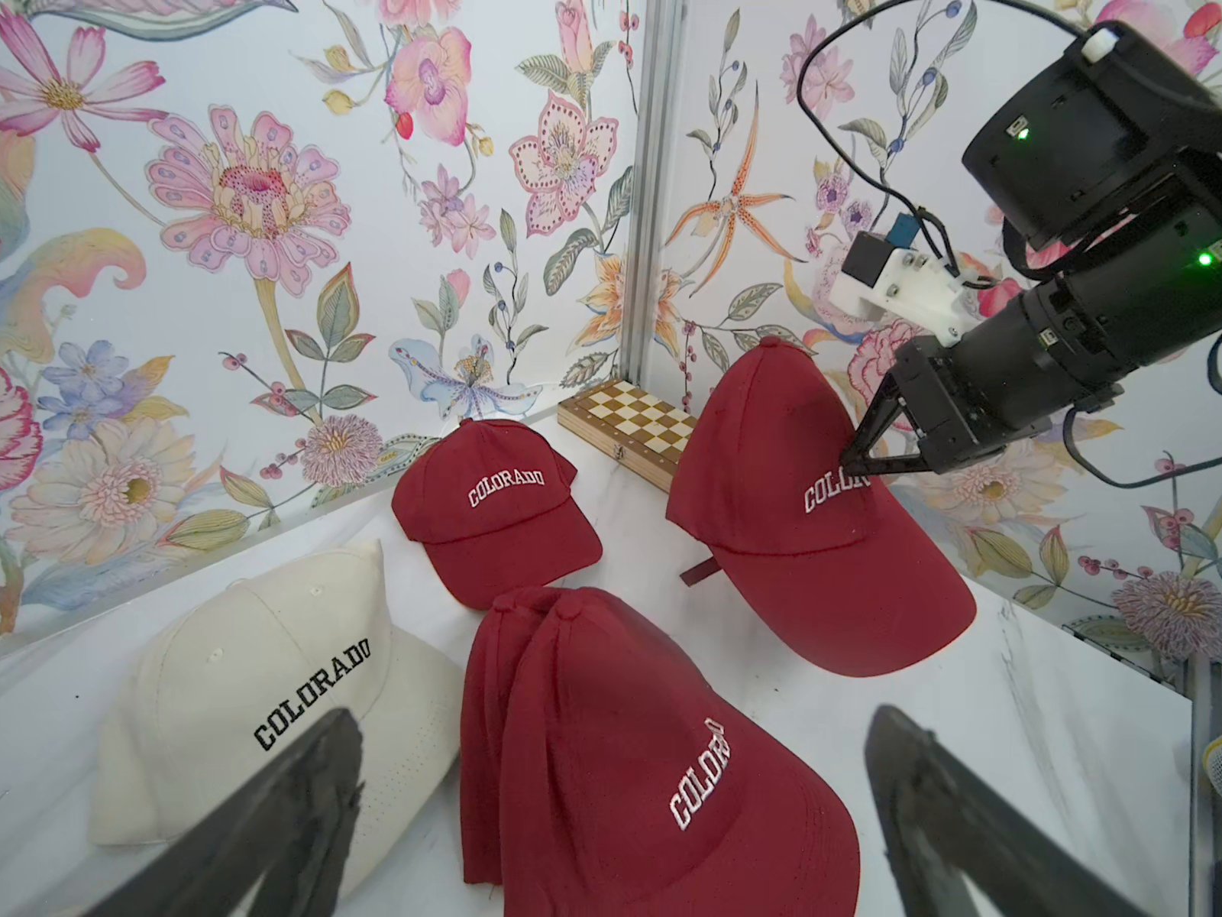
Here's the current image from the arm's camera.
Question: is the maroon cap near (829, 558) less than 20 cm across
Options: No | Yes
Answer: Yes

Question: To get the maroon cap near (829, 558) over to the cream fabric cap near (289, 647), would it have to go right or left in the image?
Options: right | left
Answer: left

Question: Moving the wooden chessboard near (615, 415) toward the cream fabric cap near (289, 647): up or down, as seen in the picture?
Options: up | down
Answer: down

Question: left or right: which way does the wooden chessboard near (615, 415) go to reach the cream fabric cap near (289, 647)?
Options: left | right
Answer: left

Question: Which vertical direction in the frame gets the maroon cap near (829, 558) over to the wooden chessboard near (615, 415)?
Options: down | up
Answer: up

Question: The wooden chessboard near (615, 415) is the target. Does the cream fabric cap near (289, 647) need to go farther from the camera or closer to it to reach it? Answer with one word.
Options: farther | closer
Answer: farther

Question: depth relative to the camera, the maroon cap near (829, 558) vs the wooden chessboard near (615, 415): farther or closer?
Options: farther | closer
Answer: closer

